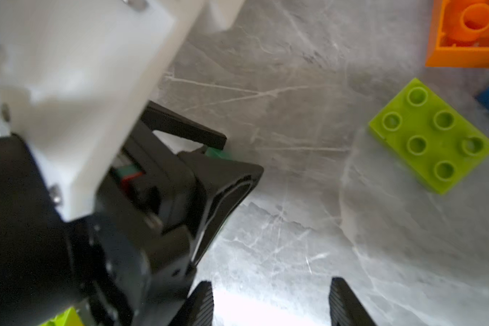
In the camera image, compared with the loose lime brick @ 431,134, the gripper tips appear lower.
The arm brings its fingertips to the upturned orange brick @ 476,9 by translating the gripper 10 centimetres to the right, 9 centimetres up and 7 centimetres forward.
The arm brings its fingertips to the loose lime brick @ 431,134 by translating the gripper 8 centimetres to the right, 4 centimetres up and 5 centimetres forward.
